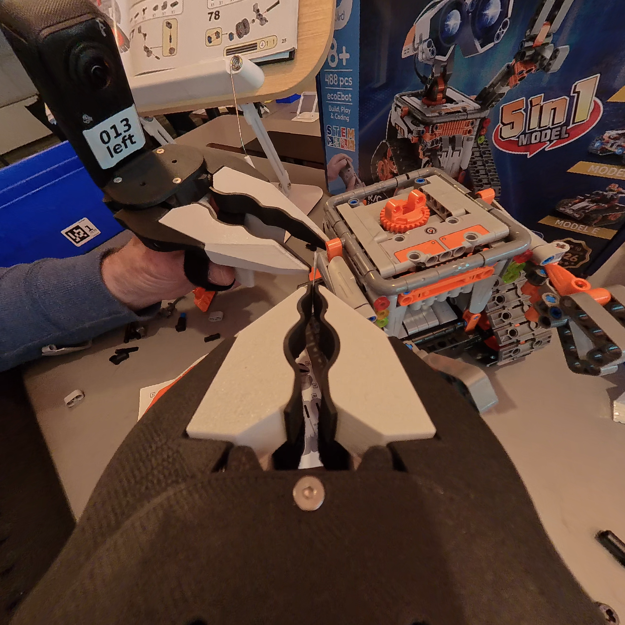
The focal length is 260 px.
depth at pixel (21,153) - 453.8 centimetres
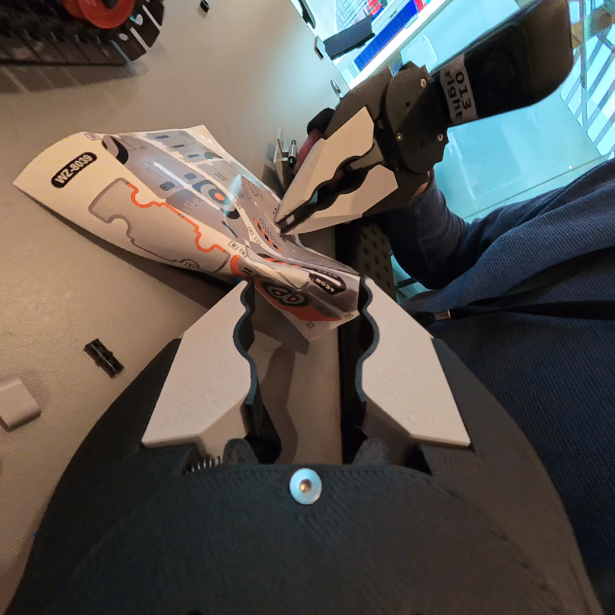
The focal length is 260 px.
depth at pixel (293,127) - 28.6 centimetres
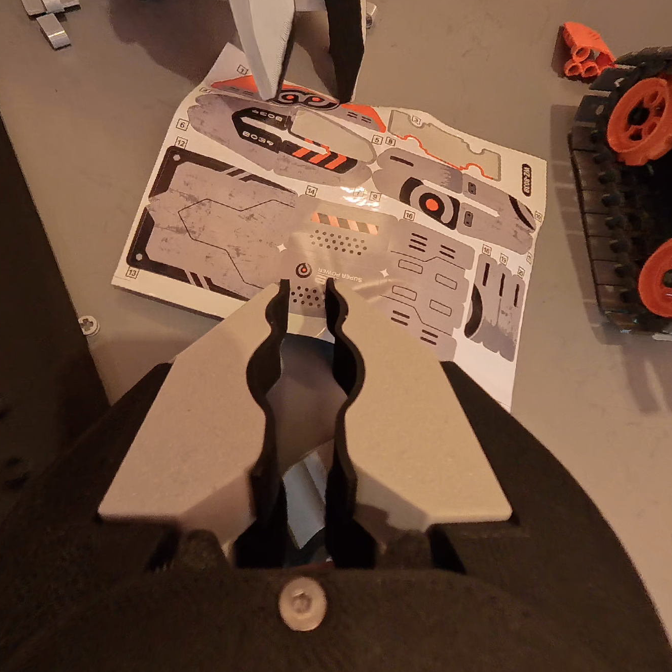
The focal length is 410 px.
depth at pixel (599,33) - 24.1 centimetres
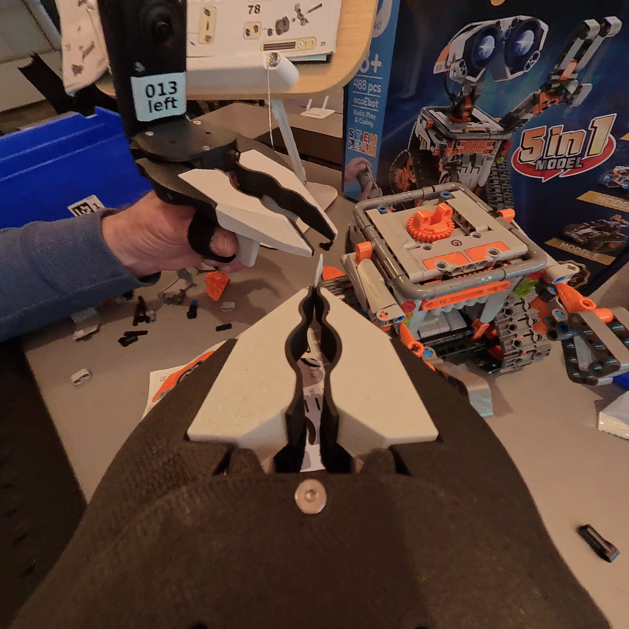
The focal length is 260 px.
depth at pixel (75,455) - 21.7 centimetres
